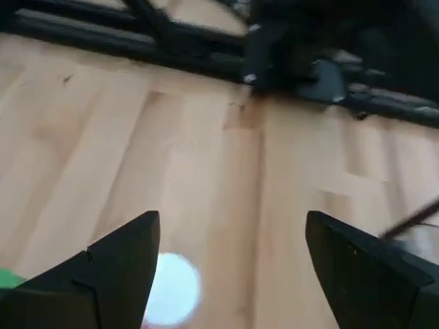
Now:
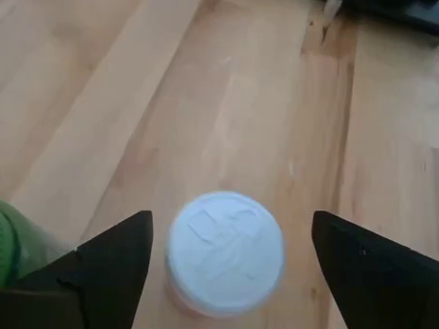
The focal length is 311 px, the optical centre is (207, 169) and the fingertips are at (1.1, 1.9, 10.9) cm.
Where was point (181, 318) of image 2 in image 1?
out of view
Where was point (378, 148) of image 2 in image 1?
[285, 197]
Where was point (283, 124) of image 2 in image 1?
[213, 187]
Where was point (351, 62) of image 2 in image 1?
[262, 130]
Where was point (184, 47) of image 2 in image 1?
[135, 134]
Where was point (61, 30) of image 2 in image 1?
[39, 131]
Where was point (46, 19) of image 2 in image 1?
[26, 124]
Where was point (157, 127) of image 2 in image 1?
[120, 201]
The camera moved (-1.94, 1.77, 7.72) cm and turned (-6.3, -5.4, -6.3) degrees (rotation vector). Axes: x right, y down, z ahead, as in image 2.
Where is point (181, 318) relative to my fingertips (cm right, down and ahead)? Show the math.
In image 1: out of view, so can't triangulate
Estimated depth ~ 15.5 cm
Right of the camera = (x - centre x) * depth / focal length = (181 - 207) * 15.5 / 311 = -1.3 cm
Down from the camera = (y - centre y) * depth / focal length = (318 - 169) * 15.5 / 311 = 7.4 cm
Offset = (right, down, depth) - fingertips = (-1.3, 7.4, 15.5) - (1.1, 1.9, 10.9) = (-2.4, 5.5, 4.6) cm
Would the fingertips close on that exact spot? no
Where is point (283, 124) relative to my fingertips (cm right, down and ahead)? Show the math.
In image 1: (213, 187)
Lens distortion: small
Corrected for the turn = (213, 187) rotated by (6.3, 5.4, 6.3) degrees = (242, 155)
Shift in x = 242 - 283 = -41 px
Pixels from centre = 242 - 207 = 35 px
Depth = (focal length * move right - pixels from centre * move ahead) / shift = (311 * (-1.94) - 35 * 7.72) / (-41) = (-603.34 - 270.2) / (-41) = -873.54 / (-41) = 21.3 cm
Right of the camera = (x - centre x) * depth / focal length = (283 - 207) * 21.3 / 311 = 5.2 cm
Down from the camera = (y - centre y) * depth / focal length = (124 - 169) * 21.3 / 311 = -3.1 cm
Offset = (right, down, depth) - fingertips = (5.2, -3.1, 21.3) - (1.1, 1.9, 10.9) = (4.1, -5.0, 10.4) cm
Would the fingertips close on that exact spot? no
